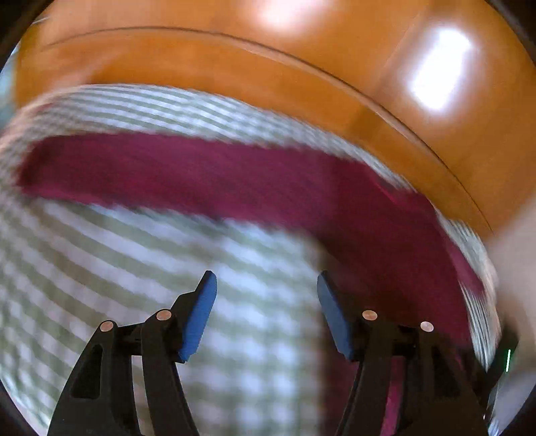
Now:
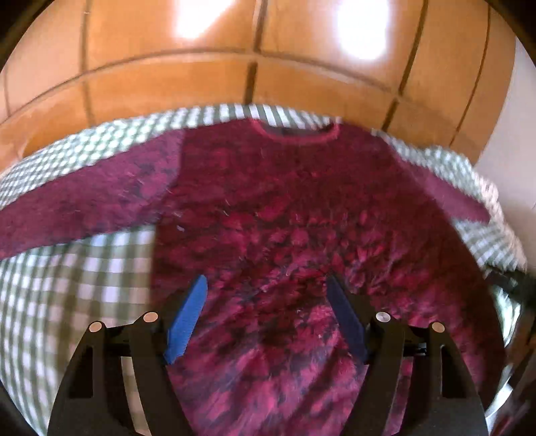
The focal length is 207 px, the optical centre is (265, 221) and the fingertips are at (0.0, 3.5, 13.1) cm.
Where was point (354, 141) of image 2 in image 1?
[420, 207]
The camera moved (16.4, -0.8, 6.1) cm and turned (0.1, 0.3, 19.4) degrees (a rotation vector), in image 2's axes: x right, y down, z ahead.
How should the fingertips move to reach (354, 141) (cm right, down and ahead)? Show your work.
Same point in image 1: (420, 207)
Lens distortion: too large to triangulate
Depth by eye ≈ 29.1 cm
Right of the camera ≈ 14.1 cm
Down from the camera ≈ -12.7 cm
From the fingertips = (right, down, depth) - fingertips = (14.1, -12.7, 29.1) - (0.0, 3.5, 13.1) = (14.1, -16.2, 16.0) cm
Between the fingers? no
